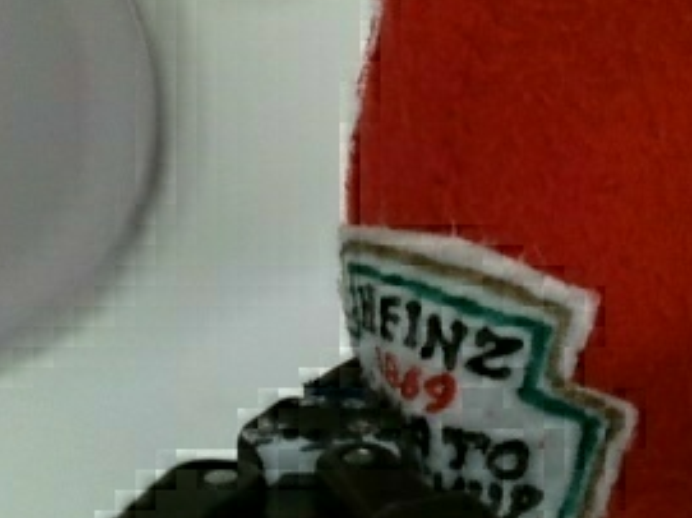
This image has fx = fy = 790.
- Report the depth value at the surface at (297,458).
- Somewhere near 11.2 centimeters.
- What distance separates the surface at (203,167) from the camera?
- Approximately 33.2 centimeters.
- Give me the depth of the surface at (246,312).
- The depth is 33.3 centimeters.
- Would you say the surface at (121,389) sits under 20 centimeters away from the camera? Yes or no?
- No
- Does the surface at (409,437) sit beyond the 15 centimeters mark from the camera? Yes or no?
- No
